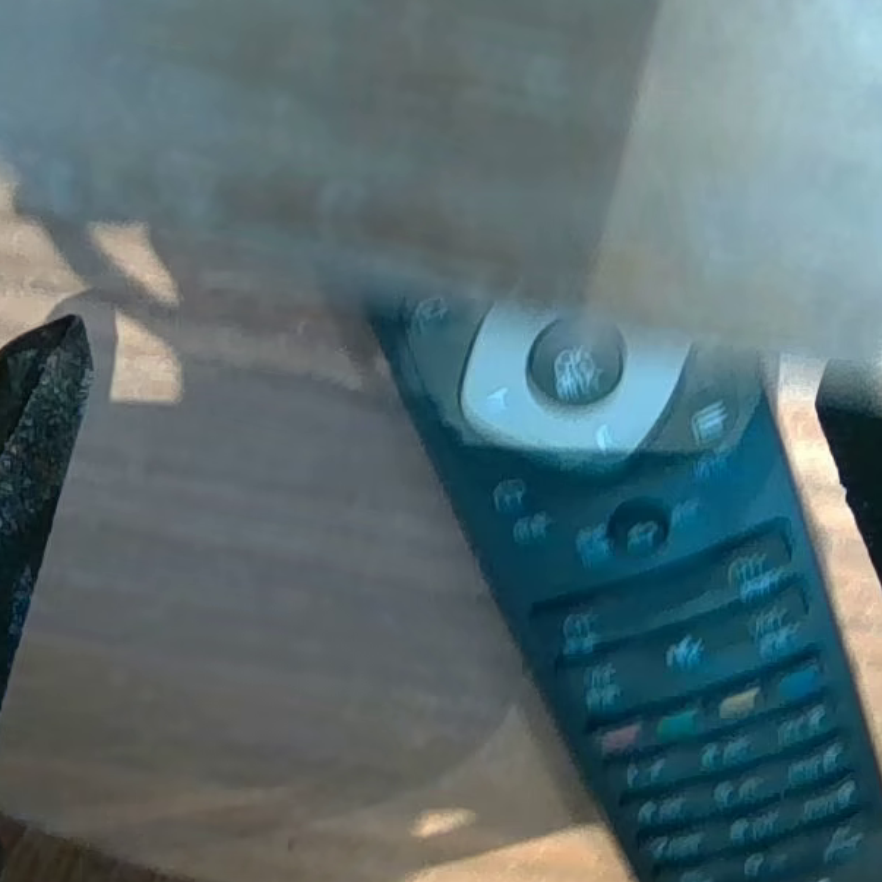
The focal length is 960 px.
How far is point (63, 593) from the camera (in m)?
0.170
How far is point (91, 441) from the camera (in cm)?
16.0
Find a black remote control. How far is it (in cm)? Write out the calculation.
Position in the image: (598, 429)
Edges: (520, 650), (808, 538)
Apparent span = √((808 - 520)² + (650 - 538)²) = 309 px
Actual span ≈ 4.7 cm
Distance = focal length · actual span / apparent span = 960 · 4.7 / 309 = 14.6 cm
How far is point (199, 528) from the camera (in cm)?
16.5
